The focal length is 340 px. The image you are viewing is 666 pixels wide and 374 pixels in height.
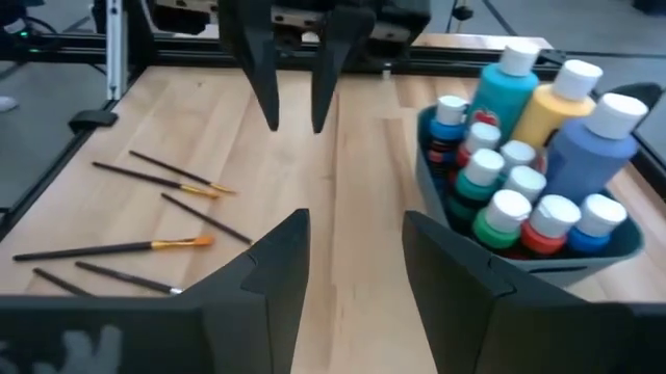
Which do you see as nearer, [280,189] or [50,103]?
[280,189]

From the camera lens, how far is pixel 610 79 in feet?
7.619

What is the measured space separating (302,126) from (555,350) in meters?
0.451

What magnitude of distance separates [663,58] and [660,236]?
3.221 metres

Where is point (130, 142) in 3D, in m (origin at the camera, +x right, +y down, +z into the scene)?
(-0.265, -0.061, 0.444)

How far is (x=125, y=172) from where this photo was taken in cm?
40.4

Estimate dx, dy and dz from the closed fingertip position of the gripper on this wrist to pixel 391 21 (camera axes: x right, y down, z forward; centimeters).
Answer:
(3.2, -13.5, 12.5)

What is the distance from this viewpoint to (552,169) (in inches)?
10.57

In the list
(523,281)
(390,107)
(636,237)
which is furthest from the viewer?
(390,107)

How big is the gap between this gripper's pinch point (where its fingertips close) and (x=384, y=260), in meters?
0.233

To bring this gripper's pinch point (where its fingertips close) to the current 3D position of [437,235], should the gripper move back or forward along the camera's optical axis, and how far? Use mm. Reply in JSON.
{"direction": "back", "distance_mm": 25}

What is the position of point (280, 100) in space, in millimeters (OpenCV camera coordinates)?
(-77, -136, 519)

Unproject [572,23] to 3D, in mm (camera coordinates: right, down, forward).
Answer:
(2169, -1478, 2981)

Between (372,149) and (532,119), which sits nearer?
(532,119)

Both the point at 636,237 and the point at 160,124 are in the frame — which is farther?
the point at 160,124

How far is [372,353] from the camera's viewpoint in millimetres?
272

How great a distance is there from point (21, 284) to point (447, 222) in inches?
15.80

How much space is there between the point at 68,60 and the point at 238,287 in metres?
0.730

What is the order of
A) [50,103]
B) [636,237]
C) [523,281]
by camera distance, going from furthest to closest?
[50,103], [636,237], [523,281]

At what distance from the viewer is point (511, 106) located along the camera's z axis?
0.305 m

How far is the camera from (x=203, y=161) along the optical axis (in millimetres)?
422

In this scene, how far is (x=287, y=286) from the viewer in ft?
0.252

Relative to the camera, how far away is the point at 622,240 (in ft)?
0.875

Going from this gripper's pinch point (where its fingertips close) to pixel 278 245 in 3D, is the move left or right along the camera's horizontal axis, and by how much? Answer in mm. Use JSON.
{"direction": "left", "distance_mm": 23}

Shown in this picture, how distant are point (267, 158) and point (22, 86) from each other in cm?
246.3

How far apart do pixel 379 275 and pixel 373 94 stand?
31.9 centimetres

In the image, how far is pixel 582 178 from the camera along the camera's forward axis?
0.254 metres
